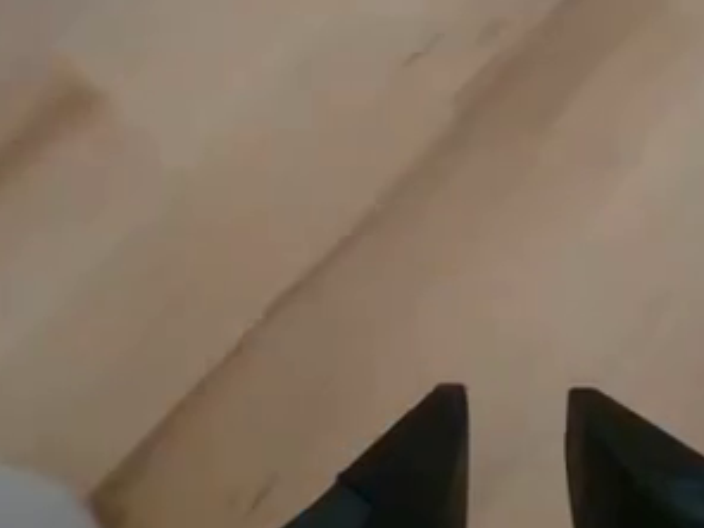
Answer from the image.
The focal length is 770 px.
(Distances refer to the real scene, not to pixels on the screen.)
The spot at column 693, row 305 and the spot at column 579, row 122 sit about 2.5 inches from each other.
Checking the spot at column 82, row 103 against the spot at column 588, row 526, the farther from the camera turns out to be the spot at column 82, row 103.
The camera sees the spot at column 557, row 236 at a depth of 8.6 inches.
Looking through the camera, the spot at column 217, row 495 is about 8.0 inches away.
